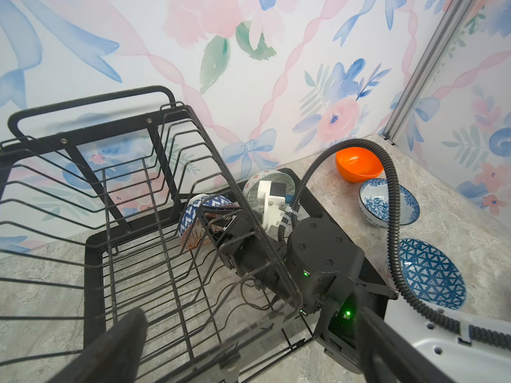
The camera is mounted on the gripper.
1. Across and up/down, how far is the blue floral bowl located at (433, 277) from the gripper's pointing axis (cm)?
33.0 cm to the right, 20.3 cm down
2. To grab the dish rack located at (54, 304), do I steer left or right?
left
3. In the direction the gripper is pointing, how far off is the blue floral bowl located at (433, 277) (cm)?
21.6 cm
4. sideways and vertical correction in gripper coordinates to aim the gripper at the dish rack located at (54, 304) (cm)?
32.9 cm to the left, 22.6 cm down
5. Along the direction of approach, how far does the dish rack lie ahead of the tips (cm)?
19.1 cm
